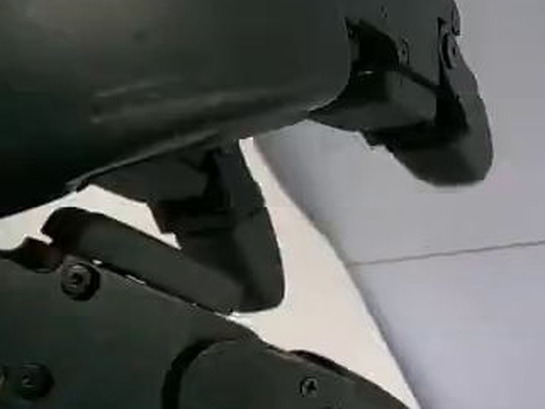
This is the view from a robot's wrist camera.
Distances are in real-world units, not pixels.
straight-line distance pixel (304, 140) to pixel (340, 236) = 4.5 inches.
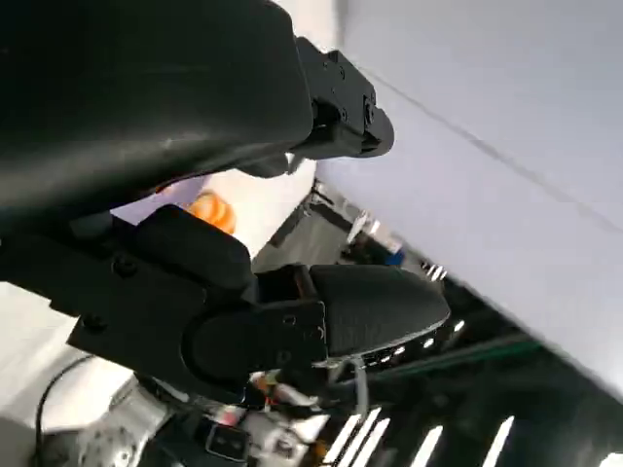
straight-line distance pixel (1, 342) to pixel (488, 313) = 158.8 inches.
